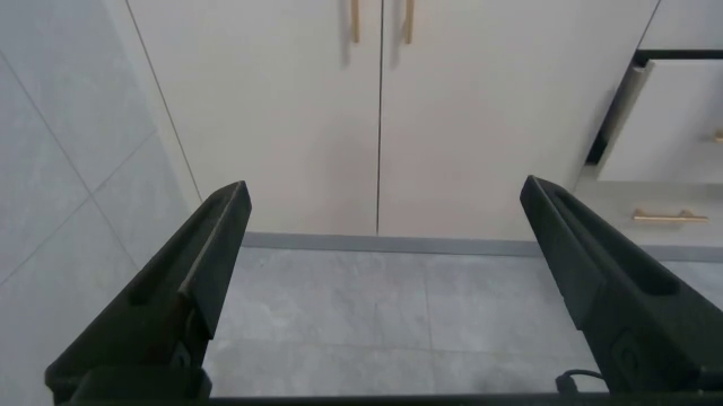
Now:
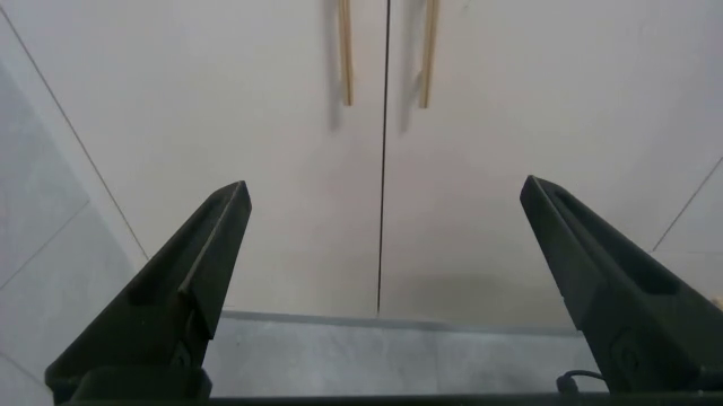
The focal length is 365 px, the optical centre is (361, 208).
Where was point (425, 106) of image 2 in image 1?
[410, 42]
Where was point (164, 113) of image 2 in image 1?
[226, 51]
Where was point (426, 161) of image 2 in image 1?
[410, 87]
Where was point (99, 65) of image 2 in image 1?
[186, 15]
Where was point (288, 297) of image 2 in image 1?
[305, 214]
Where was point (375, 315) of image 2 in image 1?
[375, 233]
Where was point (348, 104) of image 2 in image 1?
[355, 41]
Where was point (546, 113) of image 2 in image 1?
[491, 47]
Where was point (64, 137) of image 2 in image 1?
[151, 71]
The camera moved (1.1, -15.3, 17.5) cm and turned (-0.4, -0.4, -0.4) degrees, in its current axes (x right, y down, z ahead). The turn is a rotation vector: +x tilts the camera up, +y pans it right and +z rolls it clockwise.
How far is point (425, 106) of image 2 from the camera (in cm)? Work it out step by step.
Match in image 1: (410, 42)
Lens distortion: small
Corrected for the turn = (410, 42) rotated by (0.4, 0.4, 0.4) degrees = (414, 39)
Shift in y = 39 - 106 = -67 px
Pixels from centre = 39 - 208 = -169 px
Depth = (focal length * move down - pixels from centre * move ahead) / shift = (365 * (-15.3) - (-169) * 17.5) / (-67) = (-5584.5 - (-2957.5)) / (-67) = -2627 / (-67) = 39.2 cm
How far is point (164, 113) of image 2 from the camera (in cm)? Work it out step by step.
Match in image 1: (226, 51)
Lens distortion: small
Corrected for the turn = (226, 51) rotated by (0.4, 0.4, 0.4) degrees = (230, 47)
Shift in x = 230 - 164 = 66 px
Pixels from centre = 230 - 361 = -131 px
Depth = (focal length * move right - pixels from centre * move ahead) / shift = (365 * 1.1 - (-131) * 17.5) / 66 = (401.5 - (-2292.5)) / 66 = 2694 / 66 = 40.8 cm
